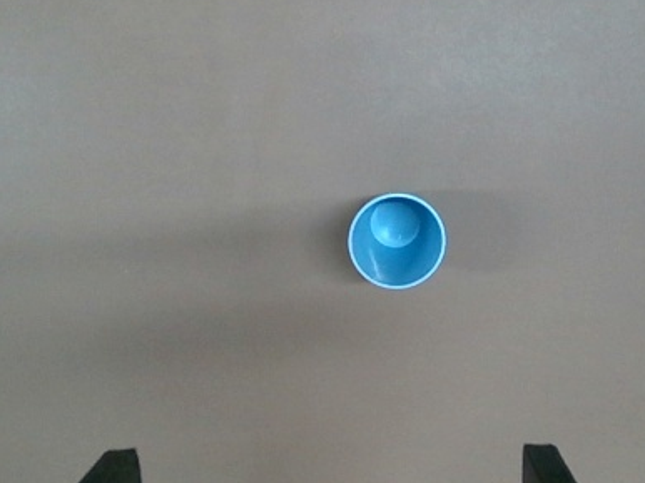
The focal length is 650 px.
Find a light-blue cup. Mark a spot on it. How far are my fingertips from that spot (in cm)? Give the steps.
Where the fingertips would meet: pixel (332, 457), depth ~ 16.4 cm
Light-blue cup: pixel (395, 234), depth ~ 61.9 cm
Forward = object depth - fingertip depth = 61.9 - 16.4 = 45.5 cm
Right of the fingertips ~ 3.0 cm
Down from the fingertips ~ -4.7 cm
Total distance = sqrt(forward**2 + right**2 + down**2) = sqrt(45.5**2 + 3.0**2 + (-4.7)**2) = 45.8 cm
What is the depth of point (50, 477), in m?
0.681
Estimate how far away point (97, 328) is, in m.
0.655
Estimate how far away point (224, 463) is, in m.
0.674
